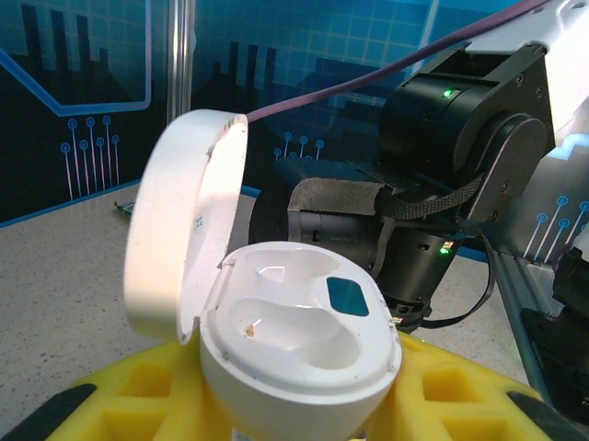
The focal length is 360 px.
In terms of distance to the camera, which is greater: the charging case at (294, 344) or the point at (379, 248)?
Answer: the point at (379, 248)
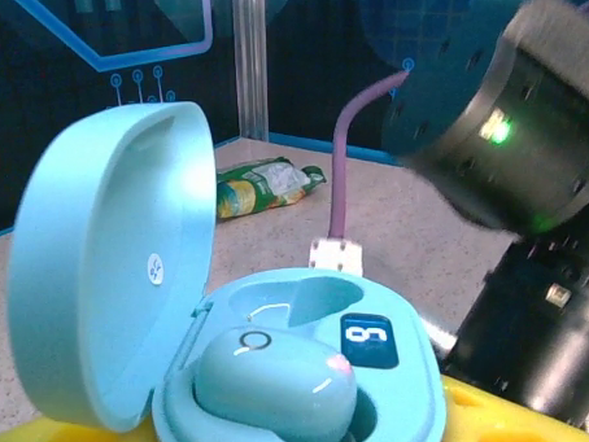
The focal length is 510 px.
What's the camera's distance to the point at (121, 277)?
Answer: 7.5 cm
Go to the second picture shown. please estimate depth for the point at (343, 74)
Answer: 78.8 cm
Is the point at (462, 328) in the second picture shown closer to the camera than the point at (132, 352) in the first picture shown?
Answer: yes
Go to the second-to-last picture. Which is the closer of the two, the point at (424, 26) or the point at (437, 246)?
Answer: the point at (437, 246)
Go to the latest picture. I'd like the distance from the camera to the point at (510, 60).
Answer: 14.8 cm
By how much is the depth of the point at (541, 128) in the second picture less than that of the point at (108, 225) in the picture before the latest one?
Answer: 40.8 cm
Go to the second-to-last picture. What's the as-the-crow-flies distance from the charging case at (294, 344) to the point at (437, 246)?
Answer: 15.4 cm
